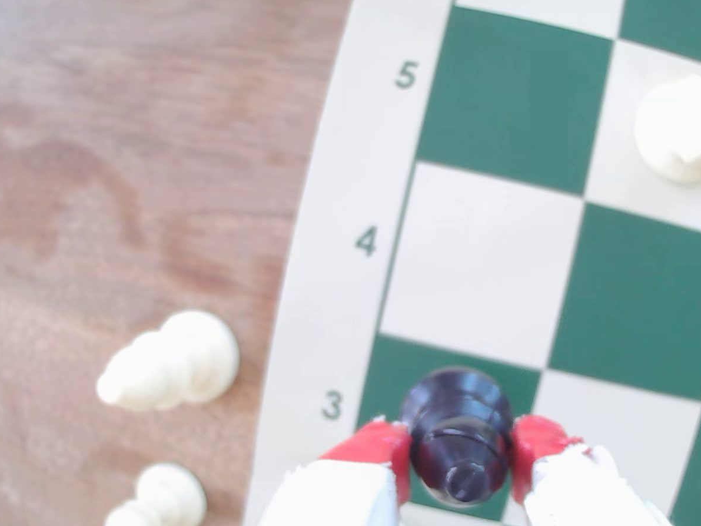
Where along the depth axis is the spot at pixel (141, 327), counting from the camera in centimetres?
17.1 cm
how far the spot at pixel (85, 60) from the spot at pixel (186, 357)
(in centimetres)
8.7 cm
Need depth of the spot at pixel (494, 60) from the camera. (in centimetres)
15.1 cm
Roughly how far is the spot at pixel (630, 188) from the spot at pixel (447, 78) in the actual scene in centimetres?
4.6 cm
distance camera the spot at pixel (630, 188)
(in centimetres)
14.5 cm
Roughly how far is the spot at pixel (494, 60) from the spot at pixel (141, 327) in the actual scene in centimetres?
10.4 cm
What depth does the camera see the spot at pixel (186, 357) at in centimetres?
14.7 cm
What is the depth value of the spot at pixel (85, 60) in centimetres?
17.3 cm
